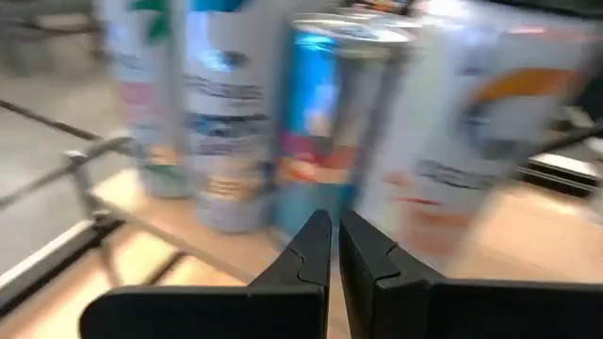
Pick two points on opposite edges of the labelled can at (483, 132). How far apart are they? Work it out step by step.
Physical size ≈ 5.2 cm
Edge pixels: (395, 101), (532, 150)
Size in the image = √((532 - 395)² + (150 - 101)²) = 145 px
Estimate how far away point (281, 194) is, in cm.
17.7
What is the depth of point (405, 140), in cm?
11.9
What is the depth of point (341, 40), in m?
0.117
